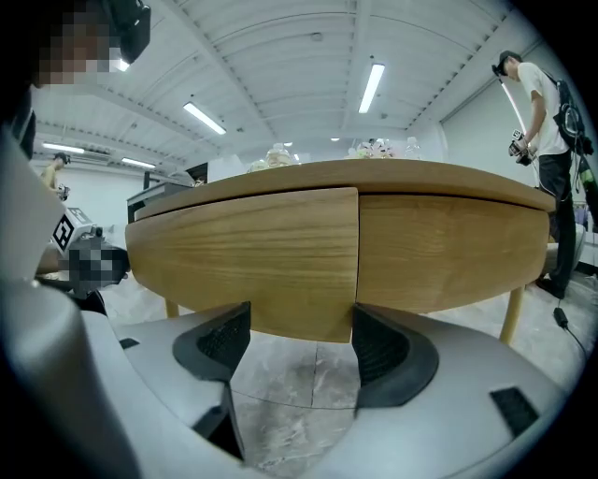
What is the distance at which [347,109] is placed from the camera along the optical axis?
2444mm

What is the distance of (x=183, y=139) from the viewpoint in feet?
9.097

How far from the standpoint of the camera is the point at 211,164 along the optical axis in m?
4.161

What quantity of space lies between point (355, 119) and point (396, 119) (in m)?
1.078

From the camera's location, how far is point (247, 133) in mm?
3226

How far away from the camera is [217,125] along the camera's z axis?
2.321 m

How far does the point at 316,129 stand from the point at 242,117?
1926mm

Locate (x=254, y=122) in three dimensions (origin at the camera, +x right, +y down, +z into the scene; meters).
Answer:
(-1.106, -2.790, 2.808)

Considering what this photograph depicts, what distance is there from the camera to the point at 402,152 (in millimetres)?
3324

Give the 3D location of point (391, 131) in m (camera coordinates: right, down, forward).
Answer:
(2.511, -2.887, 2.949)

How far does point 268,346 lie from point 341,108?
12.928 feet

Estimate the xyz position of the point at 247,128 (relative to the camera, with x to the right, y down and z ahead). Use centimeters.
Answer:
(-137.1, -279.6, 302.0)

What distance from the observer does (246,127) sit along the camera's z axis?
9.759ft

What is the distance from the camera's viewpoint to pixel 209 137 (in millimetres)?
3095

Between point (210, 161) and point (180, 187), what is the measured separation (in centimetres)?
456.6

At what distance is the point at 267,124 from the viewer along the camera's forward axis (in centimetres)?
298.2
